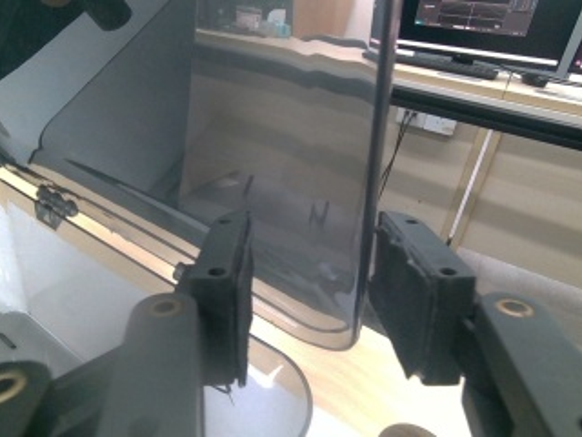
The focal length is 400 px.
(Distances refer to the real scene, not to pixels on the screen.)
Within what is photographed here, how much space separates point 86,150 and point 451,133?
1154 mm

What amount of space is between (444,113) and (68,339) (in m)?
0.797

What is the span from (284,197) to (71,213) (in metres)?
0.130

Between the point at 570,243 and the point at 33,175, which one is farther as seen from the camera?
the point at 570,243

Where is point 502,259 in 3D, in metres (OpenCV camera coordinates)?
(0.665, 0.128, 1.257)

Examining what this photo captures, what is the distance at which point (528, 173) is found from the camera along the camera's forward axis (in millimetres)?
1127

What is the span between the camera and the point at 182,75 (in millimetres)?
132

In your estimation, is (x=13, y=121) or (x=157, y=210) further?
(x=13, y=121)

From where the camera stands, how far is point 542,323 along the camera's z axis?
6.7 cm

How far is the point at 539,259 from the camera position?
3.945 ft

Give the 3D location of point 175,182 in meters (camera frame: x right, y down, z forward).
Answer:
(-0.047, -0.014, 0.159)

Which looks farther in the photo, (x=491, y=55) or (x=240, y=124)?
(x=491, y=55)

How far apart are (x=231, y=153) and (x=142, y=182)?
0.195 ft

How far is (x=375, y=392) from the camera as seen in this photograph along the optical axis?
0.267 meters

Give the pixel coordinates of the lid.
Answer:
(286, 117)

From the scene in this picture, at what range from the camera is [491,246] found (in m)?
1.258

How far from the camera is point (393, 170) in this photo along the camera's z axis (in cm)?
127.9

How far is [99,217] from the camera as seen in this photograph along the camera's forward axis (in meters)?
0.184
